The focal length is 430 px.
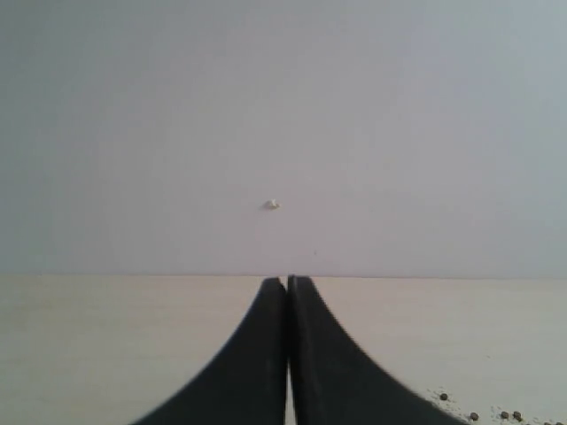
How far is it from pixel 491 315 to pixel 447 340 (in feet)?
0.424

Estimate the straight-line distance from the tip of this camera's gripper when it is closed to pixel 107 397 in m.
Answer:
0.391

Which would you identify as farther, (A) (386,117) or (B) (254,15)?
(A) (386,117)

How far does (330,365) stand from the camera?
75 millimetres

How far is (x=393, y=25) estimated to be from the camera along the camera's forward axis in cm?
63.6

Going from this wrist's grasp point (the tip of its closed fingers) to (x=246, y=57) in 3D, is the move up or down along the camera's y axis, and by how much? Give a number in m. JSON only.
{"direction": "up", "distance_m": 0.222}

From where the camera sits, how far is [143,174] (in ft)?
2.101

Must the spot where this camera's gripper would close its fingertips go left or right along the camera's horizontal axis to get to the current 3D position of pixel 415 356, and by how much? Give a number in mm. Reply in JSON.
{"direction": "right", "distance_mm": 165}

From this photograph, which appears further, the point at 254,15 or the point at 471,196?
the point at 471,196

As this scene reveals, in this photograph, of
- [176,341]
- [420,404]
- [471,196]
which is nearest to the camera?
[420,404]

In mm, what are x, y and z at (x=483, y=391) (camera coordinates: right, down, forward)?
(228, 226, 500)

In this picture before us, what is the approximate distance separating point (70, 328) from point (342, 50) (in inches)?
20.25

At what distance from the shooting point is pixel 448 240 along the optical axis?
77.6 centimetres

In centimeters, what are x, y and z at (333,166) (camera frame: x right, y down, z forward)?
(8.2, -4.1, 69.2)

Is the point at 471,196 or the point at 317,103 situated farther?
the point at 471,196

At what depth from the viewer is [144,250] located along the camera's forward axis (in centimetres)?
67.4

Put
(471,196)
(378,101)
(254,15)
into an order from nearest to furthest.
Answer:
(254,15) < (378,101) < (471,196)

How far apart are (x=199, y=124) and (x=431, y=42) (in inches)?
14.37

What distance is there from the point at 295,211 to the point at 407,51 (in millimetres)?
296

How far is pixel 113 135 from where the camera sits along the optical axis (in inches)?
24.24

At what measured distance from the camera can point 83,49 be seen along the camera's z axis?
0.574m

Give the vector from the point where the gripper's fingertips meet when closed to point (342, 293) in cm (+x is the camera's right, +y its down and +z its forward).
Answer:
(9.5, 12.9, 57.6)

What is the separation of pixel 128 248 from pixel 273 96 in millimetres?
318

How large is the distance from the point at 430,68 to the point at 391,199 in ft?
0.702

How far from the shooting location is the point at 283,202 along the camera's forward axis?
69.5 centimetres

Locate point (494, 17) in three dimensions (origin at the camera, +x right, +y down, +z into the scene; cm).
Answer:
(31.8, -26.3, 65.9)

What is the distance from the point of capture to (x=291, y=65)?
628 mm
